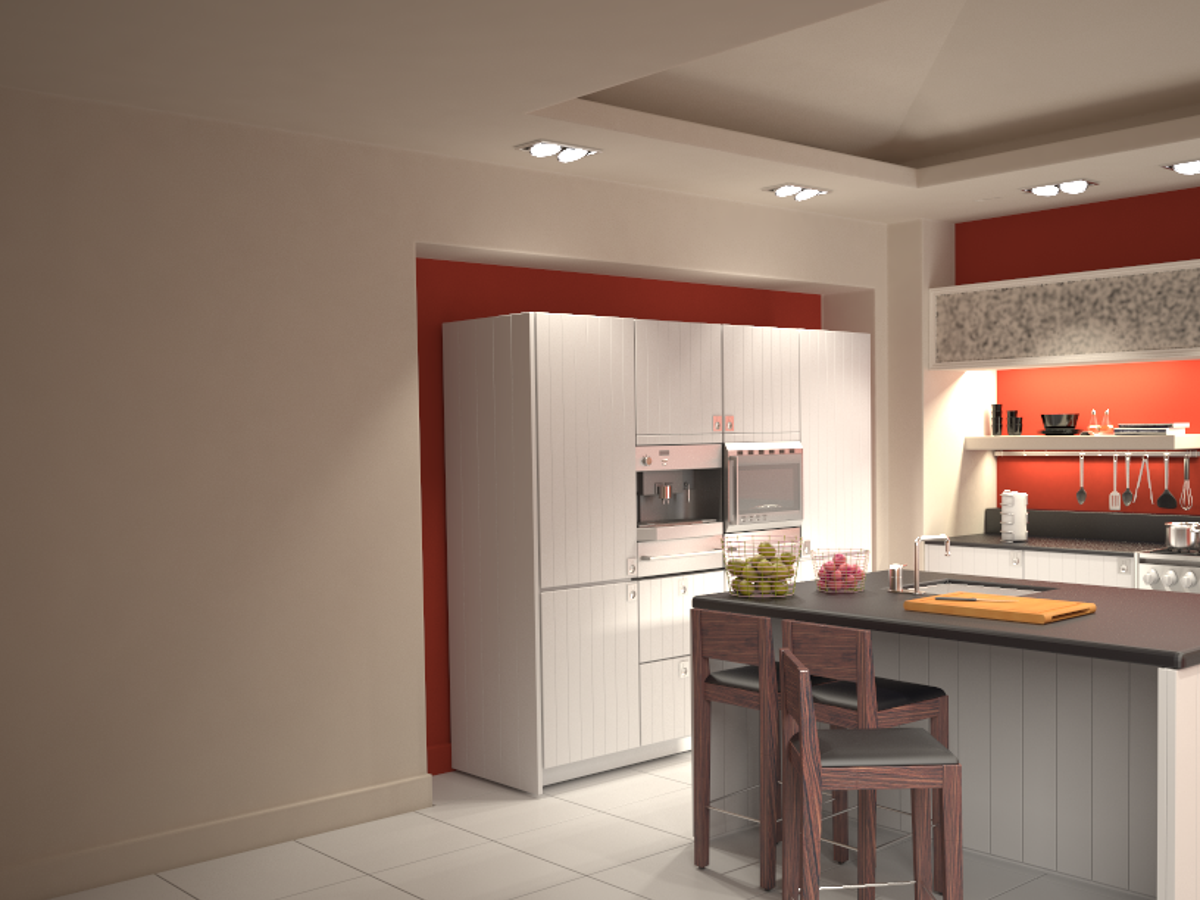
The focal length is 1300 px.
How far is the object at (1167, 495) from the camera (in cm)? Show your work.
Edge pixels: (1164, 456), (1172, 509)
Physical span ~ 32.1 cm
Apparent span = sqrt((1172 - 1164)**2 + (509 - 456)**2) = 54 px
Distance from the camera = focal length * physical span / apparent span = 1300 * 32.1 / 54 = 772.8 cm
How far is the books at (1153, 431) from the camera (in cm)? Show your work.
Edge pixels: (1113, 430), (1184, 430)
Physical span ~ 41.8 cm
Apparent span = 1184 - 1113 = 71 px
Distance from the camera = focal length * physical span / apparent span = 1300 * 41.8 / 71 = 765.4 cm
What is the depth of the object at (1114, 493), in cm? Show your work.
Edge pixels: (1114, 453), (1114, 510)
Physical span ~ 35.3 cm
Apparent span = 510 - 453 = 57 px
Distance from the camera = focal length * physical span / apparent span = 1300 * 35.3 / 57 = 805.1 cm
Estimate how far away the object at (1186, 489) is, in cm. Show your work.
Edge pixels: (1189, 456), (1182, 510)
Physical span ~ 32.3 cm
Apparent span = sqrt((1189 - 1182)**2 + (510 - 456)**2) = 54 px
Distance from the camera = focal length * physical span / apparent span = 1300 * 32.3 / 54 = 777.6 cm
